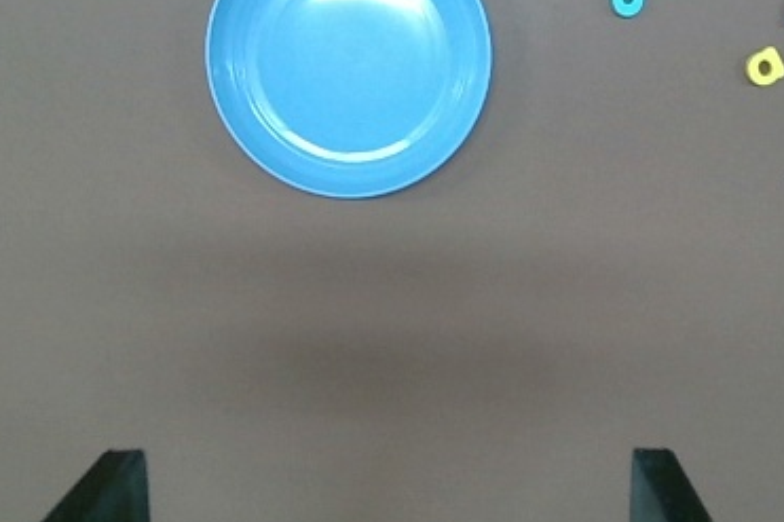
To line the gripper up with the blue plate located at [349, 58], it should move 0.058 meters left and 0.095 meters up.
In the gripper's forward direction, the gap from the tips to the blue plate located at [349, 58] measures 0.430 meters.
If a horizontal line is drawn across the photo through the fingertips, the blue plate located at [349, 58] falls above it.
